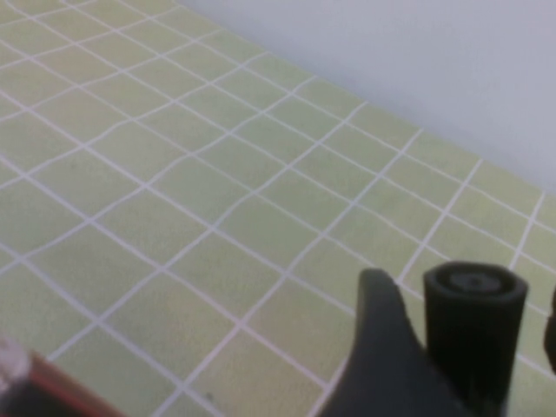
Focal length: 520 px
Need depth of the black pen at (473, 321) from the camera. Use m. Answer in a sentence.
The z-distance from the camera to the black pen at (473, 321) is 0.091 meters.
closer one? pixel (12, 103) / pixel (56, 29)
Answer in a sentence.
Of pixel (12, 103) and pixel (56, 29), the shallower in depth is pixel (12, 103).
From this vantage point, how far off is pixel (514, 38), in m? Answer in a sentence.
By my estimate, pixel (514, 38) is 0.349 meters from the camera.
Pixel (141, 129) is how far from the camera, in m? Answer in a sentence.
From the lens, pixel (141, 129) is about 0.326 meters away.
Give me the range from the camera to pixel (351, 191). Use m. Answer in a sentence.
Seen from the camera, pixel (351, 191) lies at a depth of 0.329 meters.
Which one is deeper in the image, pixel (174, 302) or pixel (172, 218)? Answer in a sentence.
Of the two, pixel (172, 218) and pixel (174, 302), the farther is pixel (172, 218).
Length of the straight line joining the black pen at (473, 321) and pixel (351, 191), in m? Answer in a sentence.
The distance of the black pen at (473, 321) from pixel (351, 191) is about 0.240 meters.
